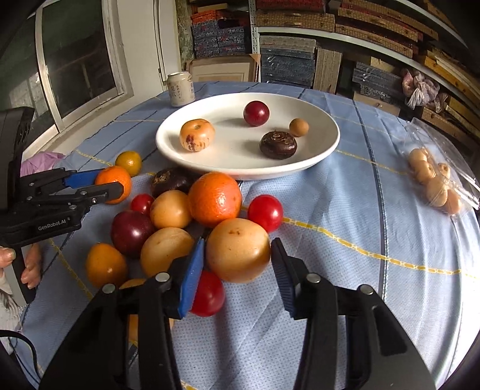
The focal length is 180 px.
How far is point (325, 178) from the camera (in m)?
0.19
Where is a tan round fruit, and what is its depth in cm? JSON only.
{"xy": [238, 250], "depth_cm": 10.7}
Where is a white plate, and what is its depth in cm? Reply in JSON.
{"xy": [234, 162], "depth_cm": 21.5}
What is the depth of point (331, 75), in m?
0.92
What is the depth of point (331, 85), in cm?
96.7
